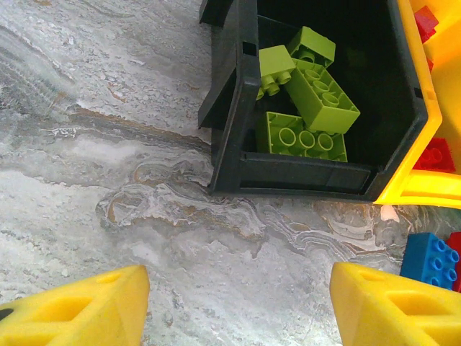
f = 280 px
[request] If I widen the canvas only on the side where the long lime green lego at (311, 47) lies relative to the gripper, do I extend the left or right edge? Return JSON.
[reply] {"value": "right"}
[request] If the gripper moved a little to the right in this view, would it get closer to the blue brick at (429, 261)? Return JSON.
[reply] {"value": "yes"}
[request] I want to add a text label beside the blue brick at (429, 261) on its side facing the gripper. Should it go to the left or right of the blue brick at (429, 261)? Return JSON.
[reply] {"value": "left"}
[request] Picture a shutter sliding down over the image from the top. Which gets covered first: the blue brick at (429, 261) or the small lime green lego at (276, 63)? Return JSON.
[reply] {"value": "the small lime green lego"}
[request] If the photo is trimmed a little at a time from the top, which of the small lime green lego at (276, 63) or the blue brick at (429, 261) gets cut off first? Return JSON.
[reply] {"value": "the small lime green lego"}
